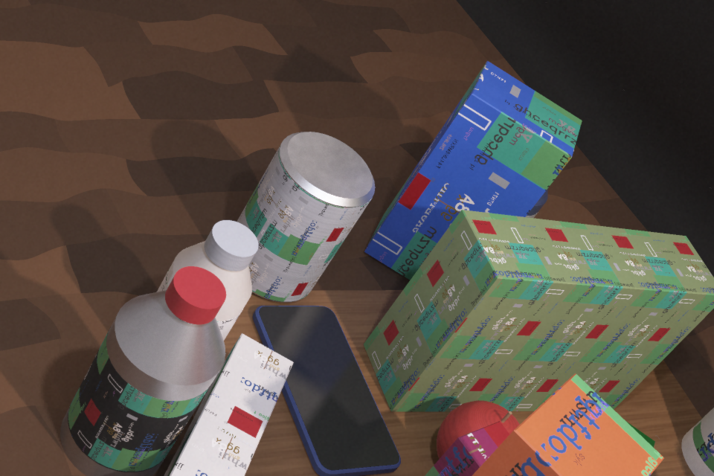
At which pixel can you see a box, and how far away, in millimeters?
(477, 166), 869 millimeters

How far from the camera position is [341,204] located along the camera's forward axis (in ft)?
2.579

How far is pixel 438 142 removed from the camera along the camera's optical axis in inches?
34.22

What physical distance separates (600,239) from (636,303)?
5.2 centimetres

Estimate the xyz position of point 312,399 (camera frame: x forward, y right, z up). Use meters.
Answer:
(0.787, -0.030, -0.110)

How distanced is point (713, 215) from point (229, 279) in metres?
0.707

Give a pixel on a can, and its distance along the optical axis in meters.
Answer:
[303,213], 0.790 meters

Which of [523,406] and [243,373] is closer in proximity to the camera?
[243,373]

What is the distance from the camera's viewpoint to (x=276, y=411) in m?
0.775

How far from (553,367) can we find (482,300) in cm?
13.2

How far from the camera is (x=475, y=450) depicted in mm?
713

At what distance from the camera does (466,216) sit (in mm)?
772

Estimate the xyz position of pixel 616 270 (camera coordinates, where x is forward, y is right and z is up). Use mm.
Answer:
(813, 183, -23)

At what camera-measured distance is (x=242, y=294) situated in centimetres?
70.9

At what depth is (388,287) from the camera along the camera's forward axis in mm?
928

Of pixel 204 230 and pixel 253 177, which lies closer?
pixel 204 230

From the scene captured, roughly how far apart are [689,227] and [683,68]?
0.564 feet

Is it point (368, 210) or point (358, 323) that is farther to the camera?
point (368, 210)

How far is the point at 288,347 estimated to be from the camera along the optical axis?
81.1 centimetres
